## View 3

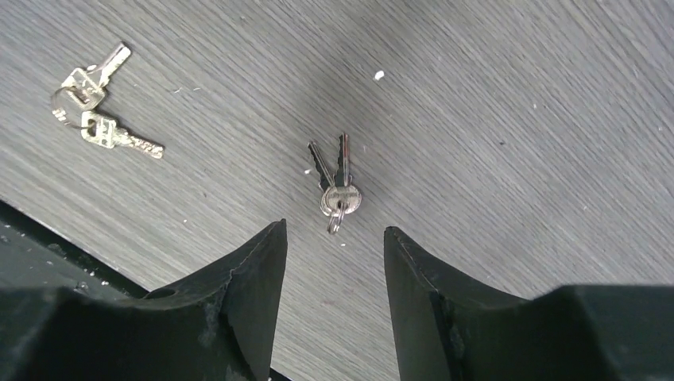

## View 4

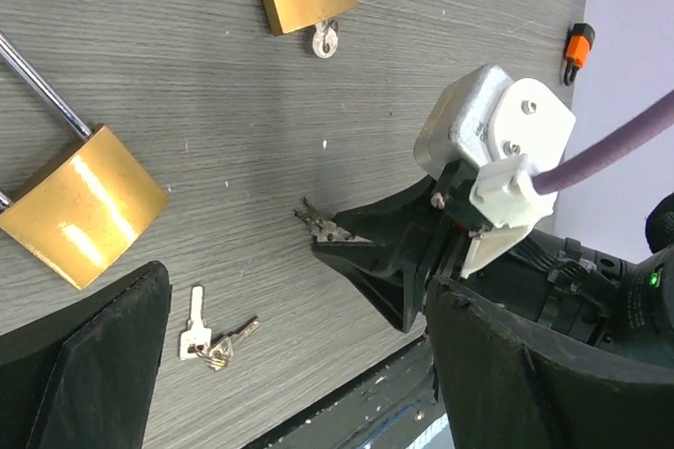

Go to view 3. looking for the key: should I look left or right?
left
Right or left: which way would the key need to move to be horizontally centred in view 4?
right
